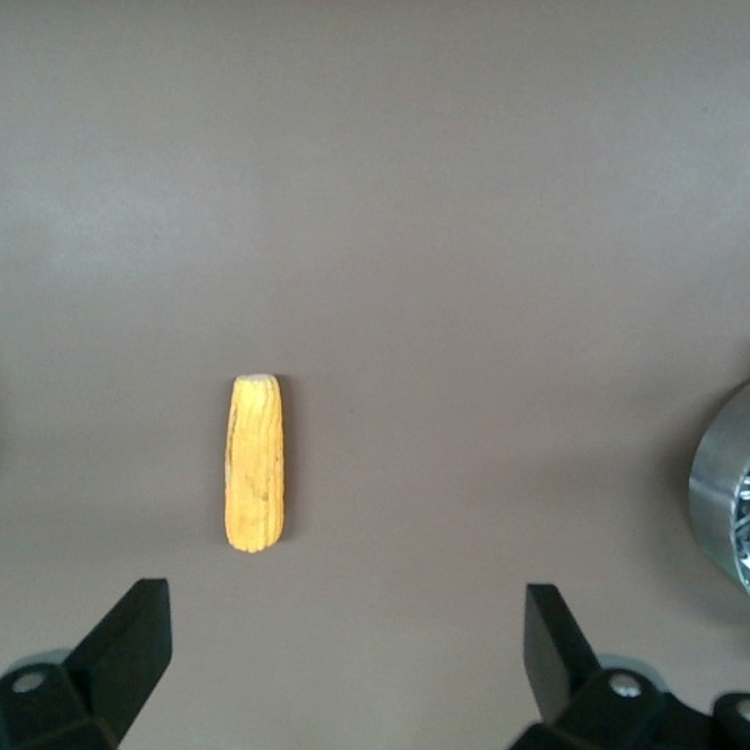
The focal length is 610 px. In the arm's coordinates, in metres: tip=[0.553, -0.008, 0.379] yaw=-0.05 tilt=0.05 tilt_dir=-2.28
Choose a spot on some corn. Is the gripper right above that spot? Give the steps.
Corn: at (255, 441)
Spot straight below the gripper: (389, 378)
Offset right in the picture ≈ -0.113 m
Offset up in the picture ≈ -0.046 m
Picture right, in the arm's axes = (cos(yaw), sin(yaw)) = (cos(-0.05), sin(-0.05)) = (0.999, -0.050)
Picture up, in the arm's axes = (-sin(yaw), cos(yaw)) = (0.050, 0.999)
Move = offset right · picture right + offset up · picture up = -0.113 · (0.999, -0.050) + (-0.046) · (0.050, 0.999) = (-0.115, -0.040) m
New position = tip + move = (0.553, -0.008) + (-0.115, -0.040) = (0.438, -0.048) m
Length of the move = √((-0.115)² + (-0.040)²) = 0.122 m
Lined up (within 0.02 m)? 0.122 ≥ 0.02, so no
